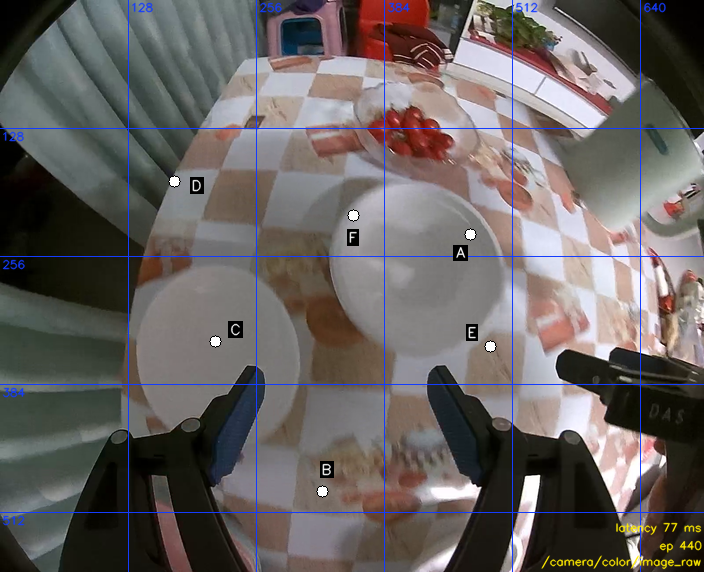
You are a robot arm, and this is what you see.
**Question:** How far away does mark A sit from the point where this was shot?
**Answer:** 0.203 m

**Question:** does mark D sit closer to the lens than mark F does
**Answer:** no

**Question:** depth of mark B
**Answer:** 0.191 m

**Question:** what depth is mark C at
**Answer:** 0.199 m

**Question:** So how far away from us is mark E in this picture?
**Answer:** 0.219 m

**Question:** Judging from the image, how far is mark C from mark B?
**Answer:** 0.156 m

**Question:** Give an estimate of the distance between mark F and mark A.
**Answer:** 0.098 m

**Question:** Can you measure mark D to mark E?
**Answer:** 0.366 m

